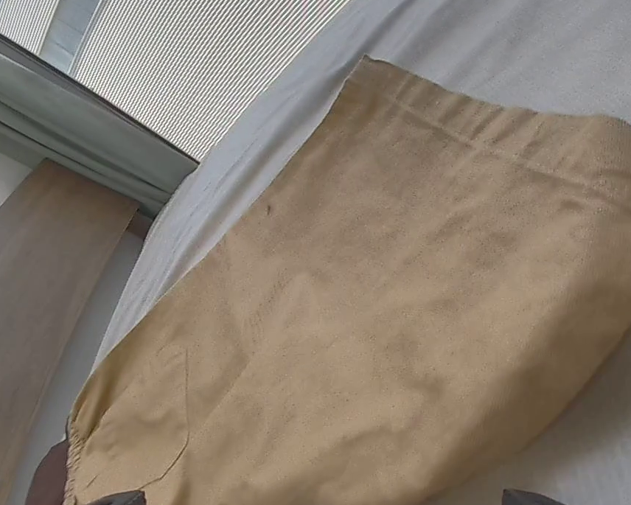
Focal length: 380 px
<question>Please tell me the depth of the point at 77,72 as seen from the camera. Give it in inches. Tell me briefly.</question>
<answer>Somewhere near 46.1 in.</answer>
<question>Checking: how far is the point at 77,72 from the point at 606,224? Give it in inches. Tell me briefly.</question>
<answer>approx 61.1 in</answer>
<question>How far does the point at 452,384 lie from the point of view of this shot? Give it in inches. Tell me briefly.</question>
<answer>4.1 in.</answer>
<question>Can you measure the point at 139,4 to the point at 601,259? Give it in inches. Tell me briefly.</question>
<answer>roughly 54.5 in</answer>
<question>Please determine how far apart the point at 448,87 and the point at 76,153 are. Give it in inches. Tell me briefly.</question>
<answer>51.1 in or so.</answer>
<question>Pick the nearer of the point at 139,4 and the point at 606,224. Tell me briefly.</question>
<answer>The point at 606,224 is nearer the lens.</answer>
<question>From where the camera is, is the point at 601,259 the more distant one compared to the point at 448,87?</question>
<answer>Nope.</answer>
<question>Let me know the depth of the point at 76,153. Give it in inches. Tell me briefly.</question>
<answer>Estimated at 45.6 in.</answer>
